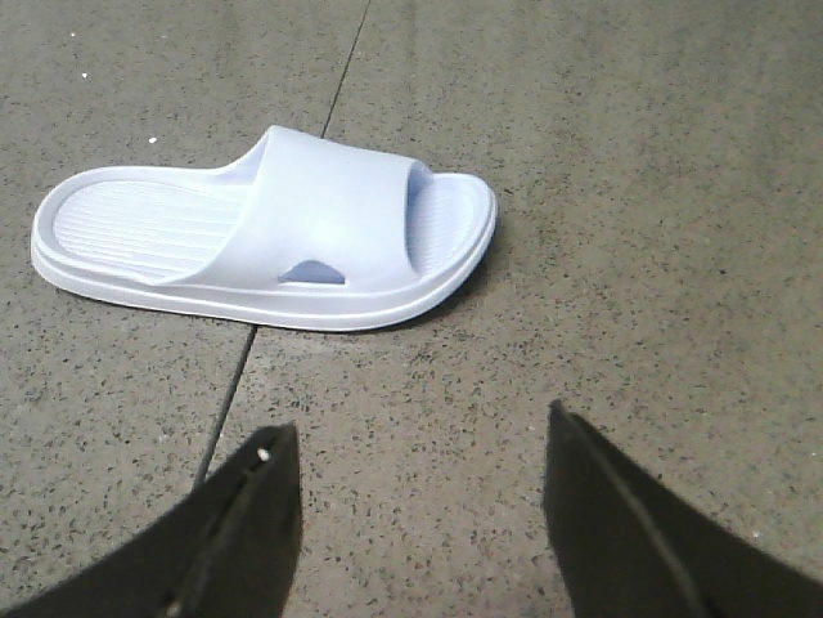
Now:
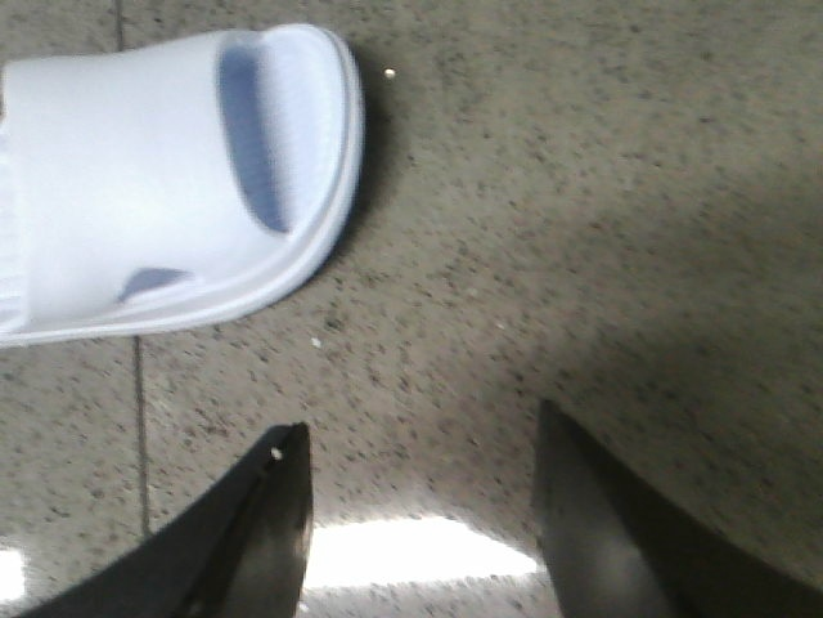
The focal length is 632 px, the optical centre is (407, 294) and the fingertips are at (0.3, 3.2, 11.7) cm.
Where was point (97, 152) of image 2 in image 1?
[316, 184]
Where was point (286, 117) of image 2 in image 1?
[433, 222]
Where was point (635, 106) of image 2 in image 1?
[673, 285]
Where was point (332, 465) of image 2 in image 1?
[397, 452]
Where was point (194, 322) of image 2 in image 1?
[312, 325]
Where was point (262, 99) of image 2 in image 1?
[419, 209]
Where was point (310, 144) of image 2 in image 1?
[450, 235]
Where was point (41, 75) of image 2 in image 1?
[294, 137]
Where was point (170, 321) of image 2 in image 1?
[296, 316]
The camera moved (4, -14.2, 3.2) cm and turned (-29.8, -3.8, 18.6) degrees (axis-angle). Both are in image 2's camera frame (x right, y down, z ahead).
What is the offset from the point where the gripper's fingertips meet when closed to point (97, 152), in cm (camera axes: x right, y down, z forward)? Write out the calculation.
Same point in image 1: (316, 184)
Lens distortion: small
Corrected for the turn = (316, 184) rotated by (29.8, 3.8, -18.6) degrees = (241, -177)
Shift in y = -177 - 152 = -329 px
Pixels from centre = -177 - 294 = -471 px
Depth = (focal length * move down - pixels from centre * move ahead) / shift = (632 * (-14.2) - (-471) * 3.2) / (-329) = (-8974.4 - (-1507.2)) / (-329) = -7467.2 / (-329) = 22.7 cm
Right of the camera: about -11.0 cm
Down from the camera: about -5.0 cm
From the fingertips = (right, down, depth) - fingertips = (-11.0, -5.0, 22.7) - (0.3, 3.2, 11.7) = (-11.3, -8.2, 11.0) cm
Between the fingers? no
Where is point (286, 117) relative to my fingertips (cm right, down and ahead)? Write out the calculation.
Same point in image 1: (433, 222)
Lens distortion: small
Corrected for the turn = (433, 222) rotated by (29.8, 3.8, -18.6) degrees = (394, -179)
Shift in y = -179 - 117 = -296 px
Pixels from centre = -179 - 294 = -473 px
Depth = (focal length * move down - pixels from centre * move ahead) / shift = (632 * (-14.2) - (-473) * 3.2) / (-296) = (-8974.4 - (-1513.6)) / (-296) = -7460.8 / (-296) = 25.2 cm
Right of the camera = (x - centre x) * depth / focal length = (286 - 407) * 25.2 / 632 = -4.8 cm
Down from the camera = (y - centre y) * depth / focal length = (117 - 294) * 25.2 / 632 = -7.1 cm
From the fingertips = (right, down, depth) - fingertips = (-4.8, -7.1, 25.2) - (0.3, 3.2, 11.7) = (-5.1, -10.3, 13.5) cm
Between the fingers? no
